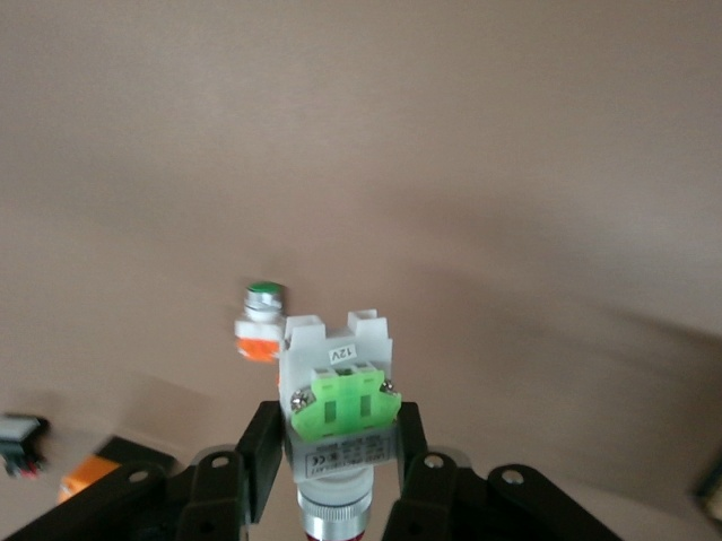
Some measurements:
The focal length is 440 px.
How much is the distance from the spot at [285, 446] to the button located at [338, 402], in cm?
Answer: ~2.7 centimeters
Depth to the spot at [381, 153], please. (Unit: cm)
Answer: ~35.1 centimeters
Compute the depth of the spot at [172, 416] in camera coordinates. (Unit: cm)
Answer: ~42.4 centimeters
